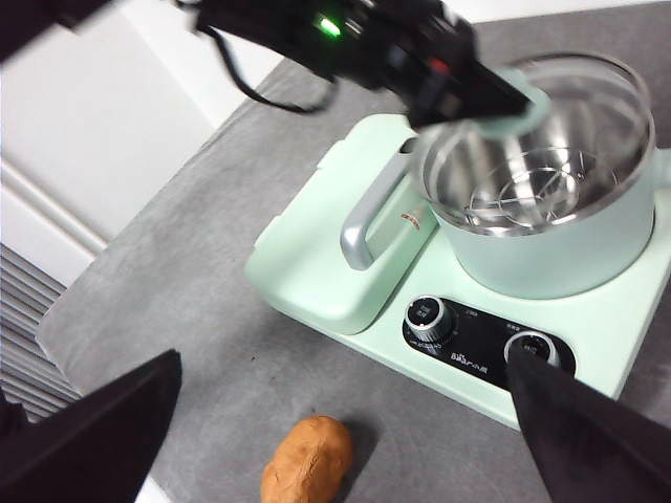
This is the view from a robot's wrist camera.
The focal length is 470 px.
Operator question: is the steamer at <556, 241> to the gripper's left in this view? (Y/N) N
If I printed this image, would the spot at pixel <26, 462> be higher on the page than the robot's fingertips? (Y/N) N
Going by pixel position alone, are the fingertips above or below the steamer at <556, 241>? below
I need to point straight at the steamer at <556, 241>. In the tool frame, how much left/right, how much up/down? right 13.5 centimeters; down 3.2 centimeters
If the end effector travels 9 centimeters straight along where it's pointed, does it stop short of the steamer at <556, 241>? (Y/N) Y
